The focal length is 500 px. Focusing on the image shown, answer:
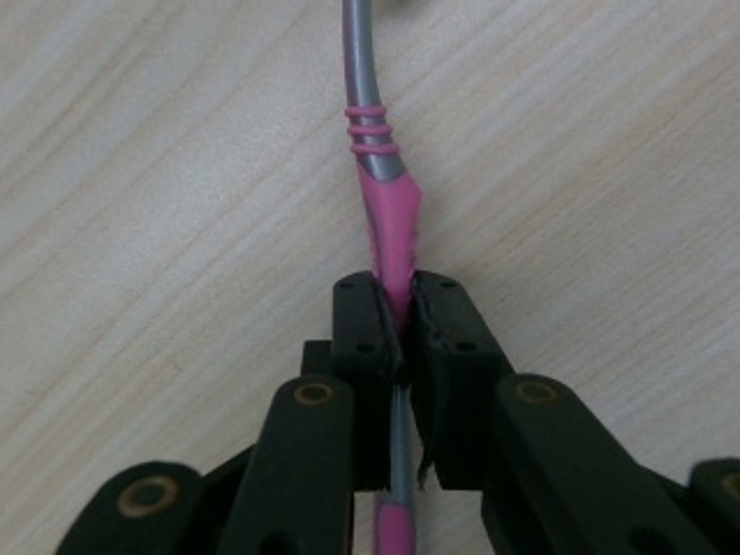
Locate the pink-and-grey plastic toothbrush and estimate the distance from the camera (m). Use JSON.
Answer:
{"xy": [385, 197], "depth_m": 0.087}

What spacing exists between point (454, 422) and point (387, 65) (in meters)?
0.076

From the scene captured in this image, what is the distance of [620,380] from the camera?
115 millimetres

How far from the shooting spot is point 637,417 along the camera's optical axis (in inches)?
4.55

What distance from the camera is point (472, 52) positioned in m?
0.107

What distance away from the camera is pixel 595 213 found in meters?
0.110

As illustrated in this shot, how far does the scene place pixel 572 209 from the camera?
0.110 metres

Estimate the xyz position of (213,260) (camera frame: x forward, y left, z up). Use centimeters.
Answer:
(11.8, 3.7, 0.4)

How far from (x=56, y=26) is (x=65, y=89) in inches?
0.55

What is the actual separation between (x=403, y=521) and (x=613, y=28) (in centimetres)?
10.6

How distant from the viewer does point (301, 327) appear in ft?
0.387

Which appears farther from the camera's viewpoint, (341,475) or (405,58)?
(405,58)

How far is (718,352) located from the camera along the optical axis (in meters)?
0.112

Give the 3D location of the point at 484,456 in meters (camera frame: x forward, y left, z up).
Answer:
(0.077, -0.018, -0.028)

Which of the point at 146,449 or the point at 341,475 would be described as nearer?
the point at 341,475

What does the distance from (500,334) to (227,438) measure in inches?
2.78

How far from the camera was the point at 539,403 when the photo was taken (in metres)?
0.068

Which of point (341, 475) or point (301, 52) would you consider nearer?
point (341, 475)
